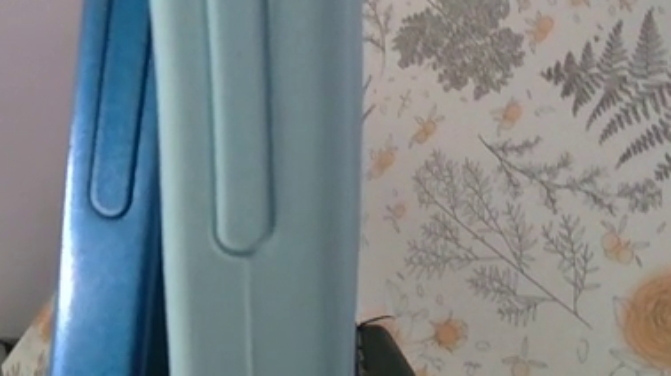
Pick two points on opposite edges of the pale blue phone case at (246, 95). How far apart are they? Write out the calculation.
Physical span ≈ 1.2 cm
Edges: (158, 95), (361, 95)
Span in the image = 361 - 158 = 203 px
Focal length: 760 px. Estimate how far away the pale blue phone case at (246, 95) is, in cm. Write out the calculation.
Distance from the camera = focal length · physical span / span in the image = 760 · 1.2 / 203 = 4.5 cm
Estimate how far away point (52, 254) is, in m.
0.794
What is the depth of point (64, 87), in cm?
72.4
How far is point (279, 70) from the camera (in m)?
0.046
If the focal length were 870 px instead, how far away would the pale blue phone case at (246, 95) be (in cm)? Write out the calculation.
Distance from the camera = focal length · physical span / span in the image = 870 · 1.2 / 203 = 5.1 cm
